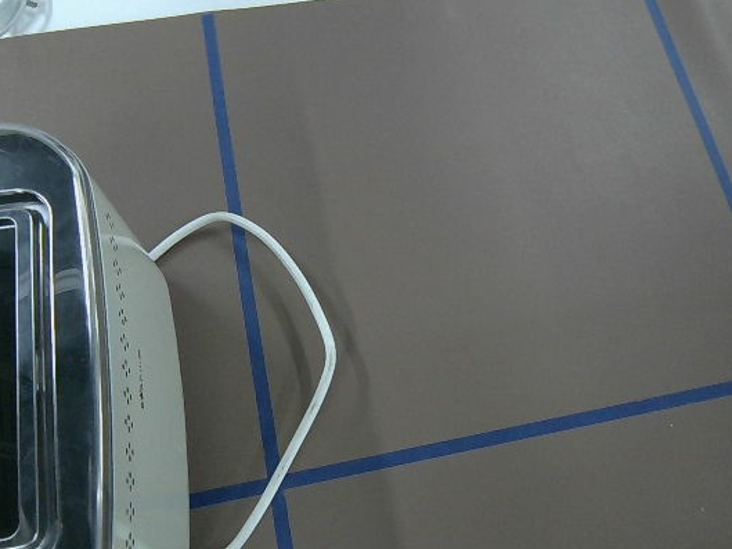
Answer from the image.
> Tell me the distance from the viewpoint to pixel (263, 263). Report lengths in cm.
Pixel (263, 263) sits about 49.1 cm away.
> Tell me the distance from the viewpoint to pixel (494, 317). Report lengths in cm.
Pixel (494, 317) sits about 48.3 cm away.
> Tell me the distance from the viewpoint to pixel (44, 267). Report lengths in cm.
Pixel (44, 267) sits about 29.4 cm away.
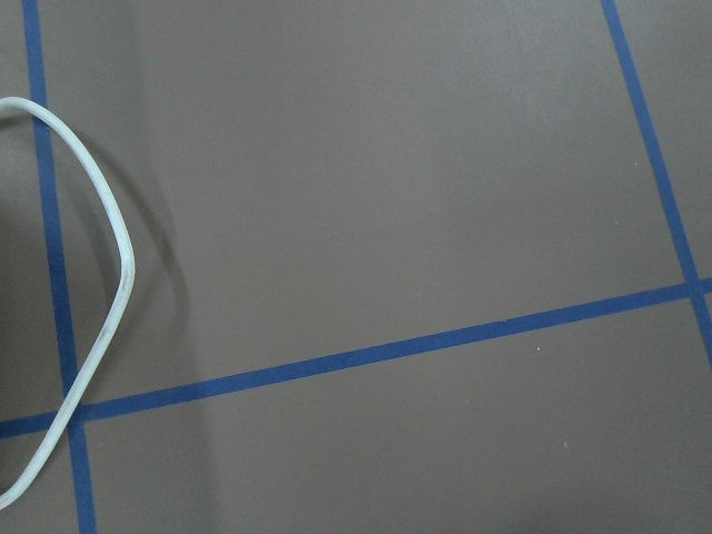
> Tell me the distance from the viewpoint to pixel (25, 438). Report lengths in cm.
Pixel (25, 438) sits about 30.5 cm away.
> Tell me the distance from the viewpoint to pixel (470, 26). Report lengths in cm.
Pixel (470, 26) sits about 36.3 cm away.
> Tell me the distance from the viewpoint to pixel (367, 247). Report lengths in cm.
Pixel (367, 247) sits about 33.5 cm away.
